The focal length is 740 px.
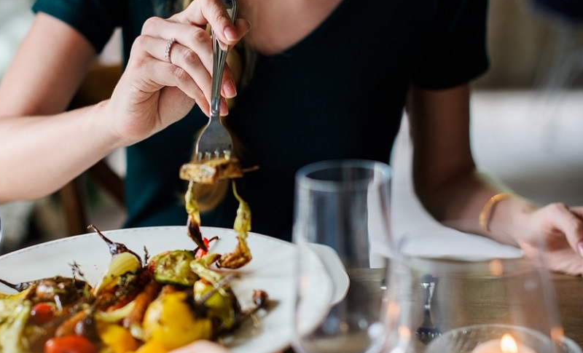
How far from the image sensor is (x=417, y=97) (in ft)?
4.47

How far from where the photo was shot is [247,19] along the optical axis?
1.19 m

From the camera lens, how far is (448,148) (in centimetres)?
131

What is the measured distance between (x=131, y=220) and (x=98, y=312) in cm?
66

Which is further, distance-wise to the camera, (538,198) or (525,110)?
(525,110)

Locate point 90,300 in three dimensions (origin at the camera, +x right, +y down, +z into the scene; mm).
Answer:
(-180, 111, 661)

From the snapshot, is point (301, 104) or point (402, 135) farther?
point (402, 135)

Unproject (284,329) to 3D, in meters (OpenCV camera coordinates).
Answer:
(-0.01, 0.13, 0.62)

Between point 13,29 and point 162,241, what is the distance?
7.52ft

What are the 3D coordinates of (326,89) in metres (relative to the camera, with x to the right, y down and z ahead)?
(0.06, -0.14, 1.22)

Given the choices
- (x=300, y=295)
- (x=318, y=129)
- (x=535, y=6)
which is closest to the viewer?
(x=300, y=295)

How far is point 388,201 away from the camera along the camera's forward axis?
0.49 metres

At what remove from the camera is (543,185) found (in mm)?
3435

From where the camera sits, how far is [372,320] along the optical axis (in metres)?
0.49

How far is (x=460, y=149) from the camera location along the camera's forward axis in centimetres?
131

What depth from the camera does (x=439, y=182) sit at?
1325 mm

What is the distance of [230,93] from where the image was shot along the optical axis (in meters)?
0.80

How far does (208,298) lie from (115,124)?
0.36 meters

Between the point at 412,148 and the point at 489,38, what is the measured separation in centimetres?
374

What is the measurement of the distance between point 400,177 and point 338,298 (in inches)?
116

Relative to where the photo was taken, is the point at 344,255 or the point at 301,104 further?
the point at 301,104

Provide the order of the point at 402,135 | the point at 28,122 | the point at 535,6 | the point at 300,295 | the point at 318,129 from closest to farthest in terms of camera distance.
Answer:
1. the point at 300,295
2. the point at 28,122
3. the point at 318,129
4. the point at 402,135
5. the point at 535,6

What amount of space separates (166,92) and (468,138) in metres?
0.63
